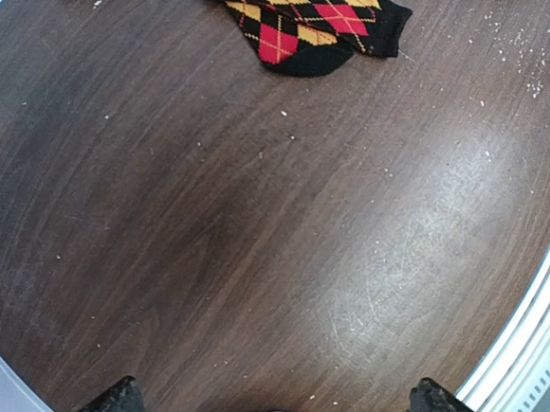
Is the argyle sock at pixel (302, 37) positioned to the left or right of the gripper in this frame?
right
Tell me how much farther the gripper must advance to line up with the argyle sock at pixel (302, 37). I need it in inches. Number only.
8.7
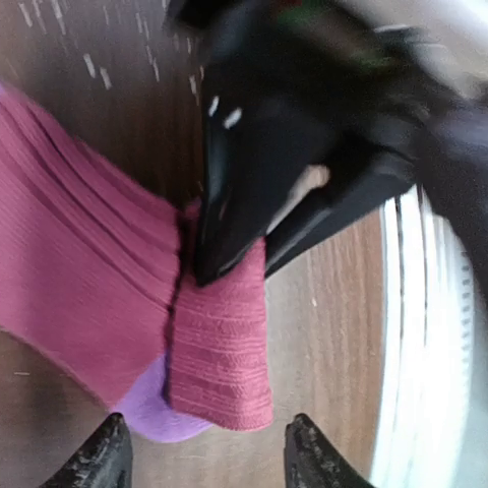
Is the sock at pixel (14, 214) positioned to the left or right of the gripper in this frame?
left
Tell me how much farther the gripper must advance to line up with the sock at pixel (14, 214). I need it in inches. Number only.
1.9
